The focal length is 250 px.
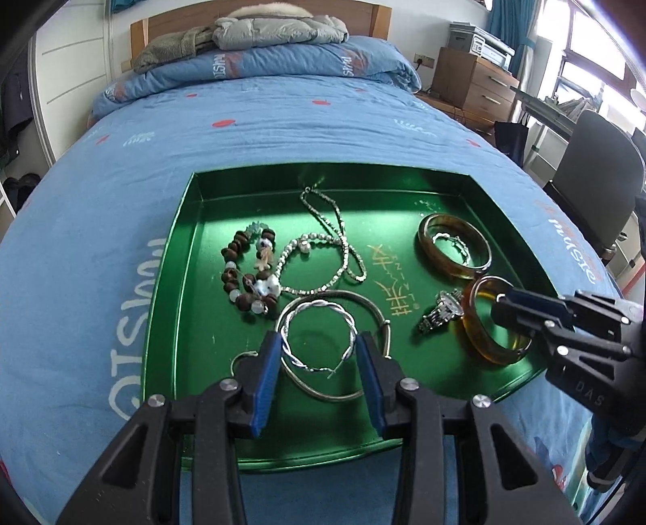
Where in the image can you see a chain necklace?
(334,225)

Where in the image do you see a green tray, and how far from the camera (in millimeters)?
(184, 258), 161 millimeters

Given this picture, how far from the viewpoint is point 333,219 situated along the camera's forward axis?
0.21 m

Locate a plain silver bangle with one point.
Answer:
(375, 313)

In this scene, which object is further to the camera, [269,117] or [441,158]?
[269,117]

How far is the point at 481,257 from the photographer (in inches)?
7.55

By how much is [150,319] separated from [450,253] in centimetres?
22.7

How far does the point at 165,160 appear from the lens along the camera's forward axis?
26.8 centimetres

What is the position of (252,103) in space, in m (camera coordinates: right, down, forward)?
(-0.153, -0.381, 0.451)

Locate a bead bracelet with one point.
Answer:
(242, 278)

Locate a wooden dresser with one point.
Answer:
(472, 82)

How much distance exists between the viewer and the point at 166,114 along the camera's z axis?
43.0cm

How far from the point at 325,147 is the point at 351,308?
247 mm

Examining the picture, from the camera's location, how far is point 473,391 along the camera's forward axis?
4.93 inches

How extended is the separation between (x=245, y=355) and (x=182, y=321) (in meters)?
0.05

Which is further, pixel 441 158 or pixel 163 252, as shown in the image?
pixel 441 158

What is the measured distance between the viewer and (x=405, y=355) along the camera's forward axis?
5.51 inches

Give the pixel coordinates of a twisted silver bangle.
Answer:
[313, 309]

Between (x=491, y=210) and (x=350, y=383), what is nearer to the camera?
(x=350, y=383)

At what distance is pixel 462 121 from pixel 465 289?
1.63m

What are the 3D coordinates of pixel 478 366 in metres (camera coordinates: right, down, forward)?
(0.109, 0.064, 0.136)

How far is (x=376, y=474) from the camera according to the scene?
0.10 metres

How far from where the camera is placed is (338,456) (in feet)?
0.26
